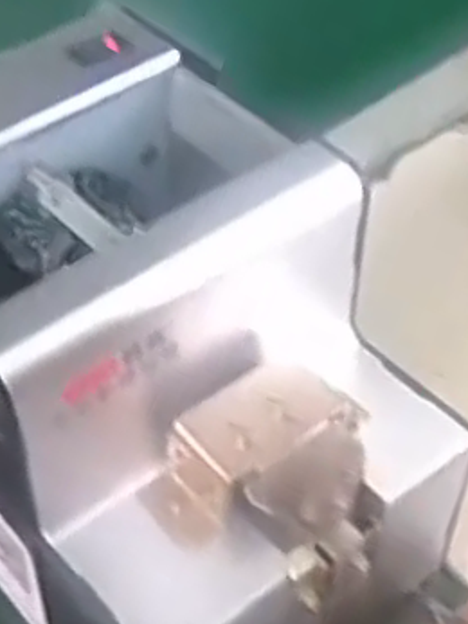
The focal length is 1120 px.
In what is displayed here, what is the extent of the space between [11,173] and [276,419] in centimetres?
11.3

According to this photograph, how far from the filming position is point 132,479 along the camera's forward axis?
321 mm

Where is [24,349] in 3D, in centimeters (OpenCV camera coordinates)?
(-5.2, 0.9, 27.3)

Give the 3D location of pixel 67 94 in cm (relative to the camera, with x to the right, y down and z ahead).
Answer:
(-5.2, -6.7, 34.8)

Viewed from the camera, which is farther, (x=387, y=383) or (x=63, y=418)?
(x=387, y=383)

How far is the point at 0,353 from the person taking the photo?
0.271m

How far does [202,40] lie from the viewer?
1.636 metres

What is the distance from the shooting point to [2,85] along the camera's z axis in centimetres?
34.6

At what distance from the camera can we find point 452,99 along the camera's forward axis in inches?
24.30

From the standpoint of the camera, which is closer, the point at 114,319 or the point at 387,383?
the point at 114,319

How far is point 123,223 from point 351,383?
10.3 cm

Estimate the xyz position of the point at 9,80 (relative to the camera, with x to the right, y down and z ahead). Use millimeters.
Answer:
(-70, -72, 349)

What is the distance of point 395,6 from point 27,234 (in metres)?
1.353

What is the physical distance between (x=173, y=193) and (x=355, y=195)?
8.6cm

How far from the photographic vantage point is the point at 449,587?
1.277 ft

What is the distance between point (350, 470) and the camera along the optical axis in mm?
319

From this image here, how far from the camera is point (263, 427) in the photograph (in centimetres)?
31.0

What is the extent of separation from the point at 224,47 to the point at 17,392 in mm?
1446

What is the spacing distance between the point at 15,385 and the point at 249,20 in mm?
1406

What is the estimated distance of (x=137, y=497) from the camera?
1.046 ft
